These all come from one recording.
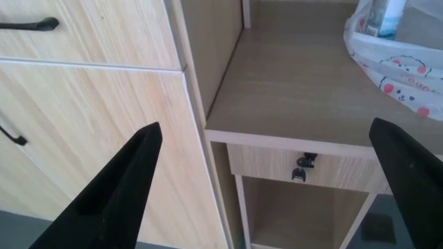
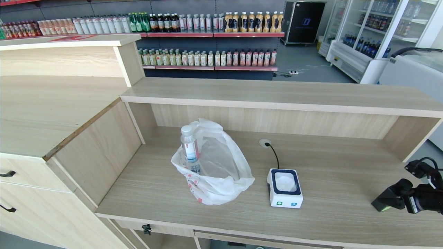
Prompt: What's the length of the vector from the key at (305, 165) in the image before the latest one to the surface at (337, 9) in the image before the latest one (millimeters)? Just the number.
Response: 422

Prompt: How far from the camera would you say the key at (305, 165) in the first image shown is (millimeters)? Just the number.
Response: 472

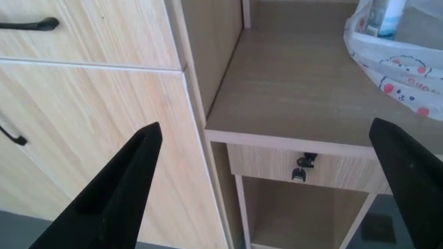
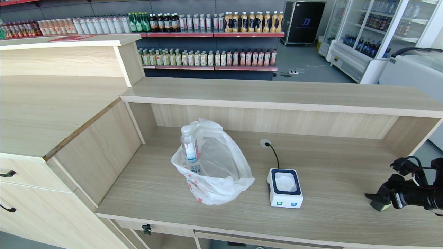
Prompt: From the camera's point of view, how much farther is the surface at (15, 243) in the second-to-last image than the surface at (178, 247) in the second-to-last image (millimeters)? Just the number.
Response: 188

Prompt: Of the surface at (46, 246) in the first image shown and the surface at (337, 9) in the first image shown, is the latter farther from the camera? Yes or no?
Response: yes

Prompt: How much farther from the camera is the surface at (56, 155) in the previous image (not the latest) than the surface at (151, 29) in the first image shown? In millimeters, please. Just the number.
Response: 304

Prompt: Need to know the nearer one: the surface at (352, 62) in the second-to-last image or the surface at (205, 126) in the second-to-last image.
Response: surface at (205, 126) in the second-to-last image

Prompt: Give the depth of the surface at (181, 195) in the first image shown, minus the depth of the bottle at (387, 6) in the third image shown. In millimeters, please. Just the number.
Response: 202

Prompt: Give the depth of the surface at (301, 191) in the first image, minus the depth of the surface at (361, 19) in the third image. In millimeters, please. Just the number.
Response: 490

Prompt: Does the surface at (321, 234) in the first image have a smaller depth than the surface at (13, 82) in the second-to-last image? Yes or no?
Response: no

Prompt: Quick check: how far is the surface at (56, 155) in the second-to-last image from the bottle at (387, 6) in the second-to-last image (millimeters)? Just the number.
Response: 721

